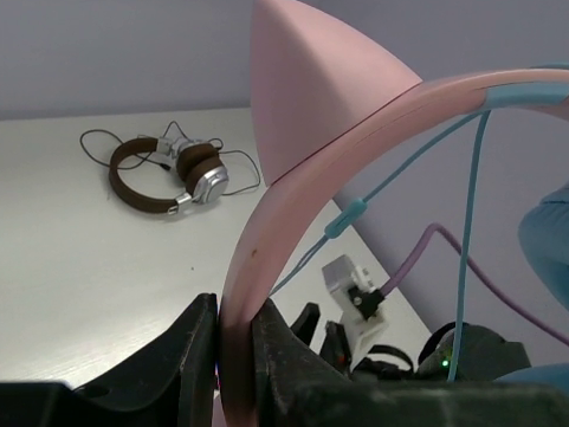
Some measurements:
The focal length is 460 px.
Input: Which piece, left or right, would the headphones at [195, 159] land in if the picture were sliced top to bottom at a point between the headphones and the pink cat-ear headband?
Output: Left.
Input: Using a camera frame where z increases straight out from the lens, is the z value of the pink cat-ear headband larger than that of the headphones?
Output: No.
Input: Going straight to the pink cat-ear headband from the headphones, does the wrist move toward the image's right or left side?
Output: Right.
